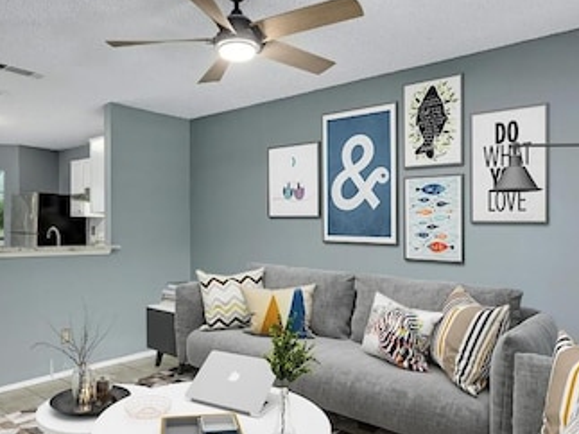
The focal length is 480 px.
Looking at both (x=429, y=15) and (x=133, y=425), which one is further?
(x=429, y=15)

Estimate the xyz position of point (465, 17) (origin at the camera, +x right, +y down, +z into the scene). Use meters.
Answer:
(1.01, -1.17, 2.93)

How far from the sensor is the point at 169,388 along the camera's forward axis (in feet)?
7.88

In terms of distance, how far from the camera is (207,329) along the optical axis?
3.65 meters

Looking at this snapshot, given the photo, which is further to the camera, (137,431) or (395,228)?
(395,228)

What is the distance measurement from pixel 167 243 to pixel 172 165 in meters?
0.85

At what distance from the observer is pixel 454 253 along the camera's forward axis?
12.0 feet

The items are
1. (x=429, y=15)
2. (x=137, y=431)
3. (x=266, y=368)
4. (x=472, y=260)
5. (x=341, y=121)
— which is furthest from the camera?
(x=341, y=121)

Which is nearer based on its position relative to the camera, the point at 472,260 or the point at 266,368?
the point at 266,368

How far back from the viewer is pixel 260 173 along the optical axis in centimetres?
476

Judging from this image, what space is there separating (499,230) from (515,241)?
12cm

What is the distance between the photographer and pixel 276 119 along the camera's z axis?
4662 millimetres

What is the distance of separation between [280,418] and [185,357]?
190cm

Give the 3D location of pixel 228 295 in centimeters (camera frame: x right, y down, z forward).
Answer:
(-50, 62, 370)

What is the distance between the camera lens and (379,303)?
317cm

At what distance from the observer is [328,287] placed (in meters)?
3.60

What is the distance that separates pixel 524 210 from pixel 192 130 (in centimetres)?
346

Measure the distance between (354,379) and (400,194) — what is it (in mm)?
1685

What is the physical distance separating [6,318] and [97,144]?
2.61 metres

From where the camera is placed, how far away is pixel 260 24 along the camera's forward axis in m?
2.32

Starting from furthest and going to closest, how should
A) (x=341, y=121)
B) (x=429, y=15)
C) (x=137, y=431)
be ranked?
(x=341, y=121) > (x=429, y=15) > (x=137, y=431)

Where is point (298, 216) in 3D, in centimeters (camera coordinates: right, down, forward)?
(6, 0, 451)

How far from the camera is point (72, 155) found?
710 cm
